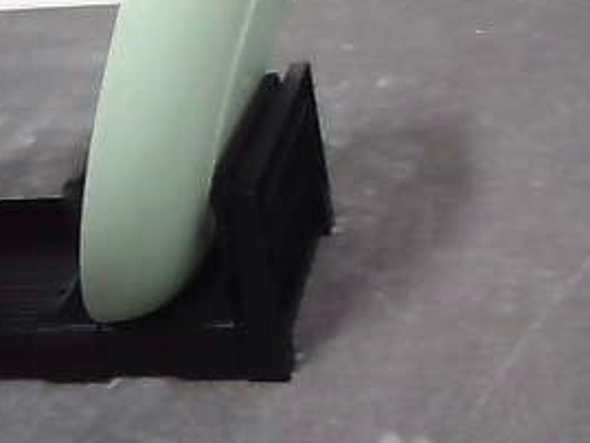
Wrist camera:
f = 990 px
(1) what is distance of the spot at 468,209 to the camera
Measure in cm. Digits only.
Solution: 45.0
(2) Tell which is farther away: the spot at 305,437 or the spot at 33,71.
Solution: spot at 33,71
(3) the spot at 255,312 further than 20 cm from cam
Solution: Yes
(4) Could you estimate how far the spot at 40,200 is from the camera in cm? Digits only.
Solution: 47.2
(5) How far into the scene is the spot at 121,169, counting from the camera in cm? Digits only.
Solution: 28.7
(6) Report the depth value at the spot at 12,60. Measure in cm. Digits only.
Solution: 71.6
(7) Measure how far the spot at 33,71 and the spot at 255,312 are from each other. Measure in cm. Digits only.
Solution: 39.8
